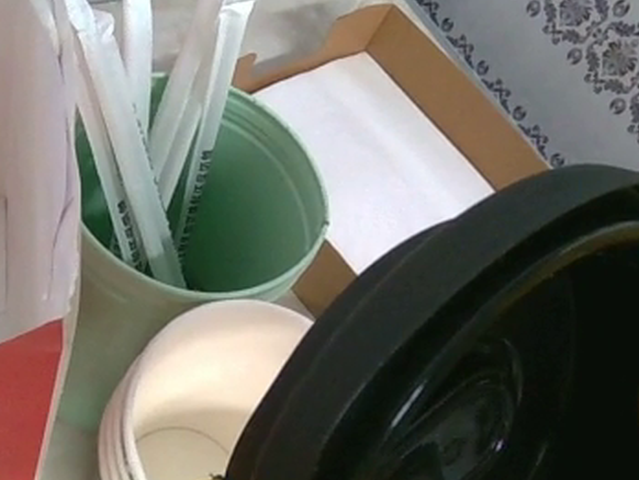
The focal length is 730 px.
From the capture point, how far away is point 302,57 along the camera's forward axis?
54.7cm

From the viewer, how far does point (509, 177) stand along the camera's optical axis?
563 millimetres

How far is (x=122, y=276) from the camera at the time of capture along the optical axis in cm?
24.7

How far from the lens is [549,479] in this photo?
12.7cm

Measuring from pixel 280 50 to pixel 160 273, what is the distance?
1.019 feet

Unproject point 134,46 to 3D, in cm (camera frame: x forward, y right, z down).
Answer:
(27.8, -7.1, -7.4)

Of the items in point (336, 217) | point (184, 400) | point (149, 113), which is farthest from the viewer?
point (336, 217)

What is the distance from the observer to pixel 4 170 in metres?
0.397

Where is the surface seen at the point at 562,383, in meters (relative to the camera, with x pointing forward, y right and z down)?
(0.123, 0.041, 0.024)

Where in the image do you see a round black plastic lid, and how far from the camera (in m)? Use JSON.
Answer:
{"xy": [524, 374], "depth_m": 0.119}

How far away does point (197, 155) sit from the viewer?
0.320 meters

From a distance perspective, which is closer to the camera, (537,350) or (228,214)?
(537,350)

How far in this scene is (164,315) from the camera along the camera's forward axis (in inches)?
10.26

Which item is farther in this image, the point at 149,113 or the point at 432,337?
the point at 149,113

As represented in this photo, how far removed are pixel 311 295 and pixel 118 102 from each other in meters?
0.221

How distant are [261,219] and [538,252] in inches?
10.19

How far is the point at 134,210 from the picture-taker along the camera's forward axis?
11.11 inches
